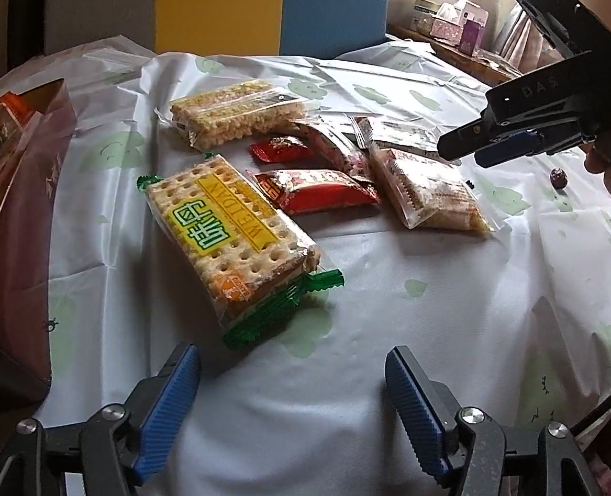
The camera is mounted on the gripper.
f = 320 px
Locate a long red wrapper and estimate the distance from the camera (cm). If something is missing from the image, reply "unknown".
(315, 192), 17 cm
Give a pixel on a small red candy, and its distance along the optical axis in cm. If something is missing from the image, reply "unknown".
(282, 147), 20 cm
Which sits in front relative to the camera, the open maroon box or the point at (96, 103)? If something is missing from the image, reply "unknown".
open maroon box
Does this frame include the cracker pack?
Yes.
